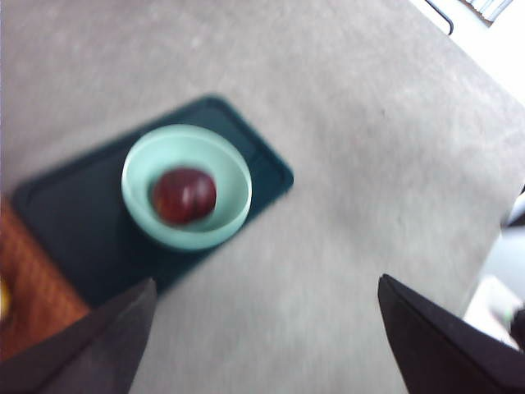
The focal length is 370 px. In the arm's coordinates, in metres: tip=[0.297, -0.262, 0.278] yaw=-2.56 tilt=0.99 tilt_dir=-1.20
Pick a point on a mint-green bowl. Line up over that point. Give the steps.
Mint-green bowl: pixel (170, 147)
Going straight down, the gripper lands at: (183, 391)
Error right in the image ≈ -0.047 m
Error up in the image ≈ 0.215 m
Image right, in the arm's axes = (cos(yaw), sin(yaw)) = (cos(-2.56), sin(-2.56)) = (-0.836, -0.549)
Image up, in the arm's axes = (-sin(yaw), cos(yaw)) = (0.549, -0.836)
Move = error right × image right + error up × image up = -0.047 × (-0.836, -0.549) + 0.215 × (0.549, -0.836) = (0.157, -0.154) m
New position = tip + move = (0.297, -0.262) + (0.157, -0.154) = (0.454, -0.416) m
Distance to move = √(0.157² + (-0.154)²) = 0.220 m
Lined up before moving (within 0.02 m)? 0.220 ≥ 0.02, so no
